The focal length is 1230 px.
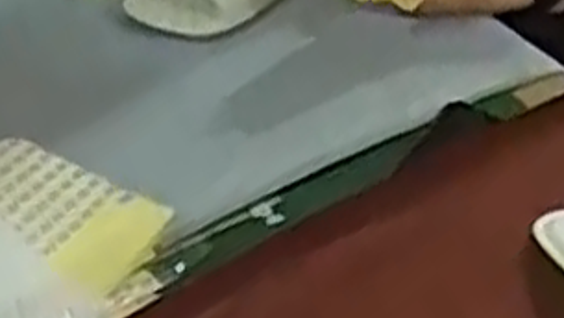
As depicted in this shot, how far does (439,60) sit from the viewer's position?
1.015 metres

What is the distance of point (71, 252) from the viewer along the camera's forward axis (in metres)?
0.829

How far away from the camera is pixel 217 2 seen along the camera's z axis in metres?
1.023

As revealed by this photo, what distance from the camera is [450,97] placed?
100.1 cm

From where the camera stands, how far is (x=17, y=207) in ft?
2.773

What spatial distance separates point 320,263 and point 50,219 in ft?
0.731

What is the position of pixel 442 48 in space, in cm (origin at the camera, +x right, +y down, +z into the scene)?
(13.3, -9.1, 102.3)

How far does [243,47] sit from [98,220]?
0.235 m

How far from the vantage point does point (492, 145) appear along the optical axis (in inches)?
32.17

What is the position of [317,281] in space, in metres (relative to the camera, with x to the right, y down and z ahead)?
(0.020, 0.071, 0.709)

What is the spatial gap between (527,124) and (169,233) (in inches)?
10.12

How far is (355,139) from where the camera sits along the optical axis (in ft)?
3.133

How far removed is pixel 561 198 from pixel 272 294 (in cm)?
19.7

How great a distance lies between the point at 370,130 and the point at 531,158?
0.617ft

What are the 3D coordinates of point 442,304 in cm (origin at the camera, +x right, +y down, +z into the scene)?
(9.1, 8.2, 70.1)

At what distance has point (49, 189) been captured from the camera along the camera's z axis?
859 mm

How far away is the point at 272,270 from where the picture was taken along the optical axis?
0.718 m

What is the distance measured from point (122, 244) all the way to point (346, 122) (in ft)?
0.722
